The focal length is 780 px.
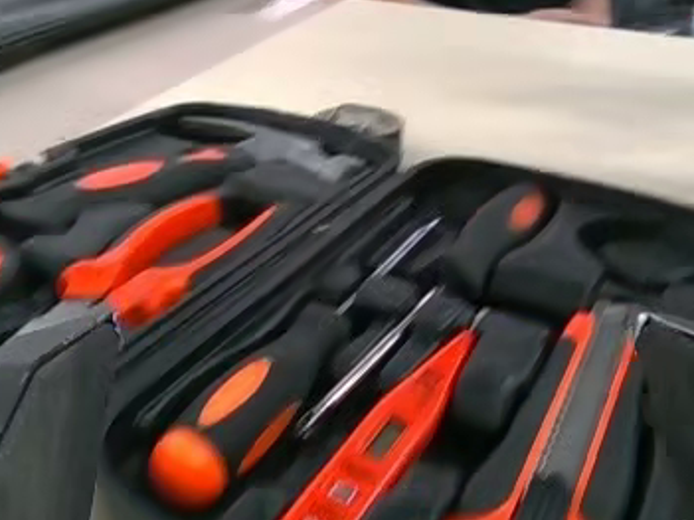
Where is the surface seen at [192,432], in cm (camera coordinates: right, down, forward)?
(-4.0, 4.5, 19.9)

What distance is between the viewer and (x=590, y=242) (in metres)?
0.32

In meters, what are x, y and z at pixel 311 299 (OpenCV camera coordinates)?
(-0.012, 0.014, 0.265)

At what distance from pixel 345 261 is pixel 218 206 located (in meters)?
0.07

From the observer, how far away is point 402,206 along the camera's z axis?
0.33 metres

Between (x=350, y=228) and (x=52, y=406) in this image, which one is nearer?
(x=52, y=406)

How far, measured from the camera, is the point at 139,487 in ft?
0.63

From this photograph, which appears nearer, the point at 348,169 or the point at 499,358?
the point at 499,358

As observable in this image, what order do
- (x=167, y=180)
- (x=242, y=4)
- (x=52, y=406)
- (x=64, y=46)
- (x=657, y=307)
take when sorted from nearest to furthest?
(x=52, y=406) → (x=657, y=307) → (x=167, y=180) → (x=64, y=46) → (x=242, y=4)

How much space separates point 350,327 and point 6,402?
188 mm

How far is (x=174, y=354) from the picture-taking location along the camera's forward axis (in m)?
0.22

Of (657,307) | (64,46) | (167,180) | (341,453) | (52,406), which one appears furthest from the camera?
(64,46)

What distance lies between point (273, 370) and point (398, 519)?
0.198ft

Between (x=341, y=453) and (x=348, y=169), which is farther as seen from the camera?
(x=348, y=169)

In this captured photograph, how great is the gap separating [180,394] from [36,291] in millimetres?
82

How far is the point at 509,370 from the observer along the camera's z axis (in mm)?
230

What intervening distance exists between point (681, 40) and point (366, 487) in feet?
2.15

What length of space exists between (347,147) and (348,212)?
3.44 inches

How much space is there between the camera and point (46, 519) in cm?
7.4

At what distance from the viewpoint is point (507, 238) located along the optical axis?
0.998 ft

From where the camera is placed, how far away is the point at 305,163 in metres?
0.37

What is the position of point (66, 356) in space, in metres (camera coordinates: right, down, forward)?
(-0.030, 0.011, 0.083)

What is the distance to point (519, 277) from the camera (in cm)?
28.2
